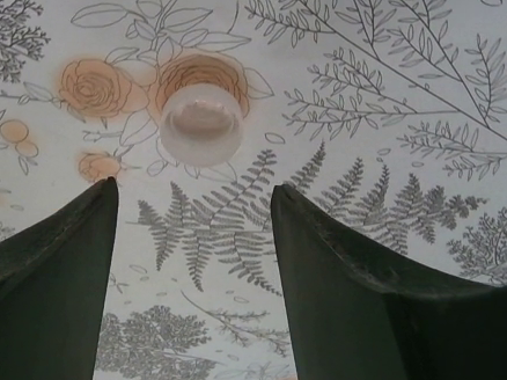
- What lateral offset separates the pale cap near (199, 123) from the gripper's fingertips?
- Right 0.2 cm.
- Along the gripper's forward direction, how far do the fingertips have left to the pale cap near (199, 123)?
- About 3.9 cm.
